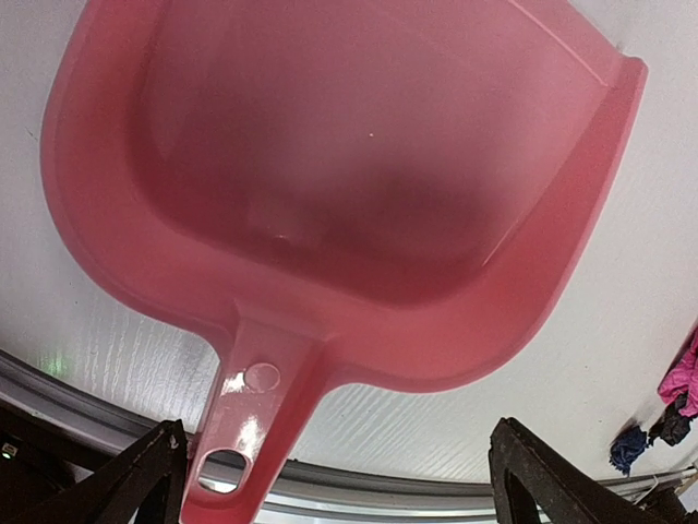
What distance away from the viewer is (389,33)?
0.084m

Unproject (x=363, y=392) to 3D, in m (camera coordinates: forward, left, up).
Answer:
(0.140, -0.010, -0.054)

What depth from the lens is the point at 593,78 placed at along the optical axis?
3.66 inches

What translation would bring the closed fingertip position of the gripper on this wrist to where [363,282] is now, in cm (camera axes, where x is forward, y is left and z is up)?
(2.1, -0.8, 4.5)

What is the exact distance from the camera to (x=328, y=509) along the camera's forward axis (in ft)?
0.546

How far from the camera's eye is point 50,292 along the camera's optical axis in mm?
104

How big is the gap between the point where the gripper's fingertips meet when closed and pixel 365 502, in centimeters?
11.3

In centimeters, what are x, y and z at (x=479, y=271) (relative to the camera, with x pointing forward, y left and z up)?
(11.7, -4.7, -0.5)

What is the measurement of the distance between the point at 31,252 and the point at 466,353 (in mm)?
144

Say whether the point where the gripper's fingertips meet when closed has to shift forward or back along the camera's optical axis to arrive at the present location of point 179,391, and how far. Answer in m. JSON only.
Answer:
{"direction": "forward", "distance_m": 0.036}

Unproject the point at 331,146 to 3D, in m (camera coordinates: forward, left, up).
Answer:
(0.097, 0.002, 0.029)

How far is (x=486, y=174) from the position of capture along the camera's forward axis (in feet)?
0.345

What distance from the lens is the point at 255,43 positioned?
3.21 inches

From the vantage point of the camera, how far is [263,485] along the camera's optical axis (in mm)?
89

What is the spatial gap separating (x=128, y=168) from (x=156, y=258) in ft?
0.081

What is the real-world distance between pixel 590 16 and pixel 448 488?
24.6 cm

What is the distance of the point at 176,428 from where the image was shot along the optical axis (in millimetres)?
89

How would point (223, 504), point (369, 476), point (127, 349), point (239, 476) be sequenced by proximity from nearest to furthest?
1. point (223, 504)
2. point (127, 349)
3. point (239, 476)
4. point (369, 476)

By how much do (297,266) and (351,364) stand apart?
3.5 centimetres

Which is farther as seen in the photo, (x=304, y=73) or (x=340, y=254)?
(x=340, y=254)

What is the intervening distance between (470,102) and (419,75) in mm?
17

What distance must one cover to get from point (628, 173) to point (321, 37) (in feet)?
0.402

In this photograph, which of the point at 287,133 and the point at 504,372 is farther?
the point at 504,372

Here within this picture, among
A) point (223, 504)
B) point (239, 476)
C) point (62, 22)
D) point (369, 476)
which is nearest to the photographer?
point (62, 22)

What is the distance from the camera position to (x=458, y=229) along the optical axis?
0.112 metres

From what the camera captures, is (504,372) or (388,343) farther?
(504,372)

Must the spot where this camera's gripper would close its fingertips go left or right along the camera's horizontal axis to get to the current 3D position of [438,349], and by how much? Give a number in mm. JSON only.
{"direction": "right", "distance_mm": 30}
